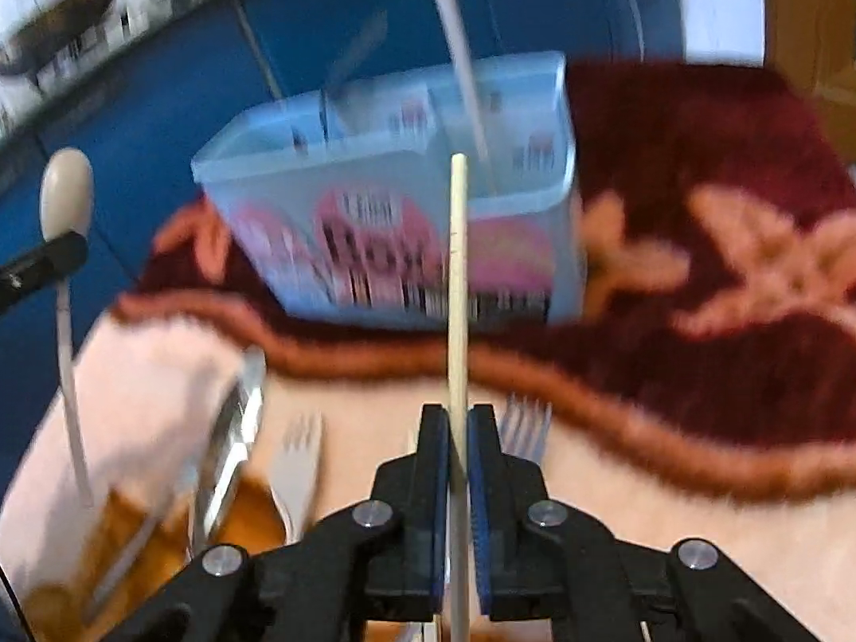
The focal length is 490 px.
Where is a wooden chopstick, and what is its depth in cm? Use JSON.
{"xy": [457, 260], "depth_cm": 14.0}
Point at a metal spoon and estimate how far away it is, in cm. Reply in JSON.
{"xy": [228, 444], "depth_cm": 22.6}
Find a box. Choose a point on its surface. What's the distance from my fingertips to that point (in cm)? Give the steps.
Where the fingertips would meet: at (456, 429), depth ≈ 12.9 cm
Box: at (404, 213), depth ≈ 20.5 cm
Forward = object depth - fingertip depth = 20.5 - 12.9 = 7.6 cm
Right of the fingertips ≈ -2.1 cm
Down from the fingertips ≈ -7.1 cm
Straight-line distance = √(forward² + right² + down²) = √(7.6² + (-2.1)² + (-7.1)²) = 10.6 cm
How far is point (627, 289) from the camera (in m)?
0.25
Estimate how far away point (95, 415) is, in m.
0.28
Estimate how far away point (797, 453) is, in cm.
15.2
